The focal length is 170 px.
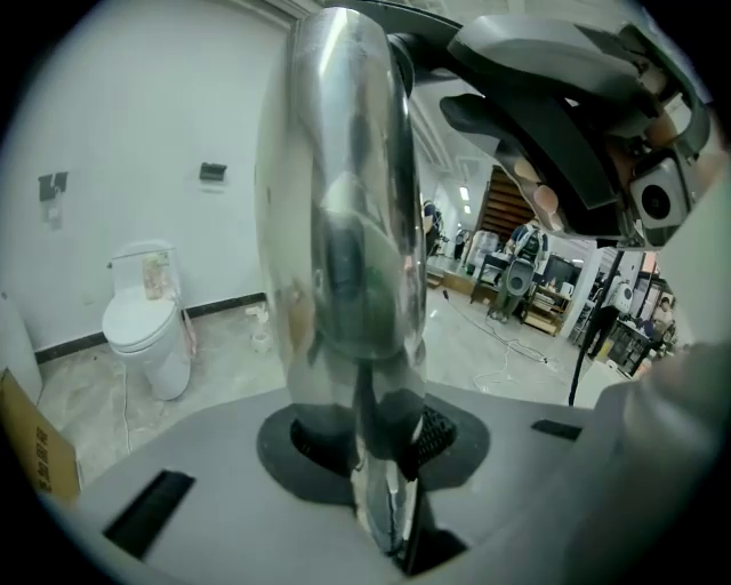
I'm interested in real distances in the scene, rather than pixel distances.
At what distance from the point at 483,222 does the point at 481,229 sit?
19.0 cm

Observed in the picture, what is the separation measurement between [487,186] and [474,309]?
3052mm

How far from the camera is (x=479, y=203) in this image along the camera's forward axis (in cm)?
393.7

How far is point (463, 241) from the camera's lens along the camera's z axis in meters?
4.54

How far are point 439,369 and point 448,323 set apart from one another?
794 mm

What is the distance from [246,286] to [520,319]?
3.74m

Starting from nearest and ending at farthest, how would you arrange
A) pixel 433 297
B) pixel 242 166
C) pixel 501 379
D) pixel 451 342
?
pixel 242 166, pixel 501 379, pixel 451 342, pixel 433 297

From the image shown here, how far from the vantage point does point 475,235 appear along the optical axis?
142.06 inches

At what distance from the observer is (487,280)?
9.392 ft

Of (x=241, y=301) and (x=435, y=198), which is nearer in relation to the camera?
(x=241, y=301)

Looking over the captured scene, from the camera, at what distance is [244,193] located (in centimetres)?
100.6

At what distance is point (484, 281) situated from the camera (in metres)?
2.69

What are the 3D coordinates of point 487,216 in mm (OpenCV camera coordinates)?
(3009, -1843, 3660)

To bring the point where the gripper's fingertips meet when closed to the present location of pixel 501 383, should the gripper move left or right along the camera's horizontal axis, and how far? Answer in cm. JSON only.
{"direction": "right", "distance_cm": 99.9}

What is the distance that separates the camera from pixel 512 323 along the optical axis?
2.08 metres

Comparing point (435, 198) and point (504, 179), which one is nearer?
point (504, 179)

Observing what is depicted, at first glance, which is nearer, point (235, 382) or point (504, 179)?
point (235, 382)

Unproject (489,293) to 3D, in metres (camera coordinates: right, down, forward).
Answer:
(2.096, 0.065, 2.620)

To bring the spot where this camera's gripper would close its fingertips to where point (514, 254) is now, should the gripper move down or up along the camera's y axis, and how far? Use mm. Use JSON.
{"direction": "up", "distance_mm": 493}

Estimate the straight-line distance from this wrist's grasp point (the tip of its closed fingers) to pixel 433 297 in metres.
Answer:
2.57

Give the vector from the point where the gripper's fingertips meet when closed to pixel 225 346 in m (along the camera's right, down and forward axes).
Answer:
(-0.894, 0.305, 0.755)

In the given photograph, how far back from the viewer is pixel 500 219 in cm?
343.4

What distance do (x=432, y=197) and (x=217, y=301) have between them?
4.56 meters

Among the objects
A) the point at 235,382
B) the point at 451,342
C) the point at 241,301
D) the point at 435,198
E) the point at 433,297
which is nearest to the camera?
the point at 235,382

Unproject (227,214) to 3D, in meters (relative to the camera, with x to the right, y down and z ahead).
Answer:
(-0.997, -0.536, 0.970)

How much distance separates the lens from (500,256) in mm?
2359

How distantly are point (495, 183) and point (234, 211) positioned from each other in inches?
177.44
